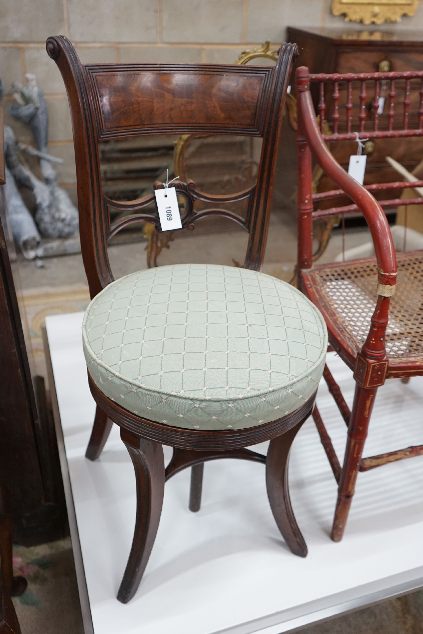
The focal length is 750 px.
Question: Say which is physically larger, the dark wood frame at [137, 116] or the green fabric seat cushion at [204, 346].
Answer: the dark wood frame

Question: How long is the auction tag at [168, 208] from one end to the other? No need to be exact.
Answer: roughly 7 cm

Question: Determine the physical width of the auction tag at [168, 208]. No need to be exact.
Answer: roughly 3 cm

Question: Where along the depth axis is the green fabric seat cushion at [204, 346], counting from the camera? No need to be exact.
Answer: roughly 99 cm

